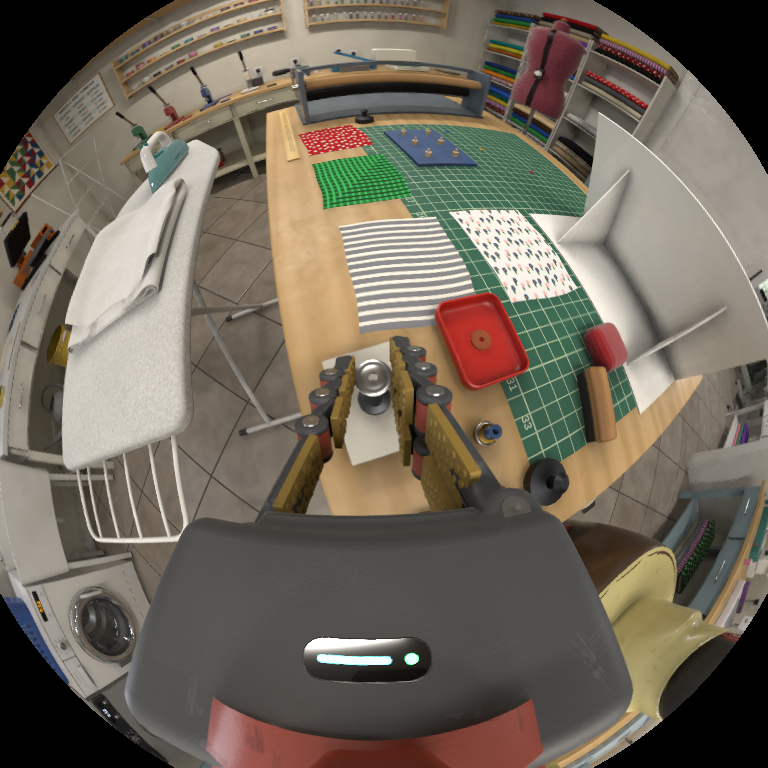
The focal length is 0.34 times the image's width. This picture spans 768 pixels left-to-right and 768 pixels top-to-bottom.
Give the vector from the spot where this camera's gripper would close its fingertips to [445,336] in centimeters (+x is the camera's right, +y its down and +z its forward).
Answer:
(7.7, -5.0, 12.0)

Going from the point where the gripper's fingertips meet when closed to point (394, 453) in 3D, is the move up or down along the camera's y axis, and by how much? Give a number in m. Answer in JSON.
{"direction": "down", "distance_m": 0.076}

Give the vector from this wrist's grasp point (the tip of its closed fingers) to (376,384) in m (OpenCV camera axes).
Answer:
(0.002, 0.004, 0.014)

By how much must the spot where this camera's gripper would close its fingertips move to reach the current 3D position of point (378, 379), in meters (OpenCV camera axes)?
(0.003, 0.000, 0.015)

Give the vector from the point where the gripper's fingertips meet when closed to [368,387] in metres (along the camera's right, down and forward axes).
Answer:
(-0.003, 0.006, 0.014)

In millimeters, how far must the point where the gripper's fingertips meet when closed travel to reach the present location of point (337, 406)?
51

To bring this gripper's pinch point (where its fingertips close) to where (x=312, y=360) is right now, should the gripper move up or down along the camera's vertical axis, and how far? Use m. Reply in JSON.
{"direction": "up", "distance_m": 0.024}

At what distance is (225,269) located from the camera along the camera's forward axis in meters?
1.340

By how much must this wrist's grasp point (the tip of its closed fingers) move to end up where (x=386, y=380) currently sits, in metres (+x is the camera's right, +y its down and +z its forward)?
(0.009, 0.001, 0.016)

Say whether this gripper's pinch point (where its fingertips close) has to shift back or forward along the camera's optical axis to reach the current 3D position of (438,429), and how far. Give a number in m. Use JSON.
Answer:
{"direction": "back", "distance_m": 0.081}

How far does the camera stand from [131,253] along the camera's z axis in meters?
0.285

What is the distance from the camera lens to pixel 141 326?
264 millimetres

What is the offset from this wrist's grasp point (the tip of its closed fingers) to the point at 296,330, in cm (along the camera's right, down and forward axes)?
(-10.0, -6.2, 13.7)

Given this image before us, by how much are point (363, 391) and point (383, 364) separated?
0.080 ft

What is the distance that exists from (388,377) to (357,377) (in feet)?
0.072

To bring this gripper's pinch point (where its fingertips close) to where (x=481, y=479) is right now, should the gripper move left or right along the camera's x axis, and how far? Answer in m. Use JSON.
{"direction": "right", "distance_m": 0.034}

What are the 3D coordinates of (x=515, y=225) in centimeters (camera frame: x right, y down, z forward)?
(23.7, -28.6, 37.5)

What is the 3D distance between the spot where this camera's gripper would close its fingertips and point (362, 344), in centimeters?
14.1

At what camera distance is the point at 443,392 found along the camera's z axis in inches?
4.01

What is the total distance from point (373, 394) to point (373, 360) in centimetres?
2.5
